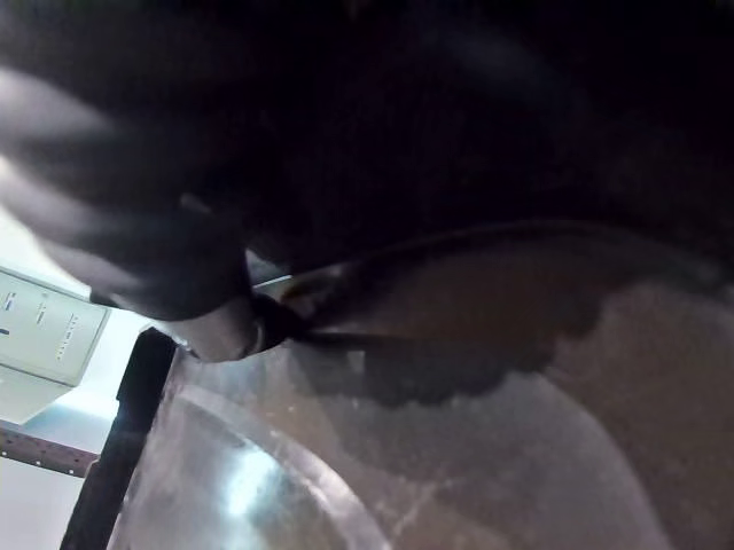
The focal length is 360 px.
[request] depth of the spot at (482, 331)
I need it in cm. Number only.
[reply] 8
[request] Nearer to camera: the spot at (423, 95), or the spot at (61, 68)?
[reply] spot at (61, 68)
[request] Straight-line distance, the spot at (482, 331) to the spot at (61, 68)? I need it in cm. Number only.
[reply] 8
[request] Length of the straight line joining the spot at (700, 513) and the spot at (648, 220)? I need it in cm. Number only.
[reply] 5
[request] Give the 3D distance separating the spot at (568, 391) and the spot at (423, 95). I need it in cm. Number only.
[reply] 6
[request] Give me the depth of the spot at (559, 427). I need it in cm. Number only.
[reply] 7
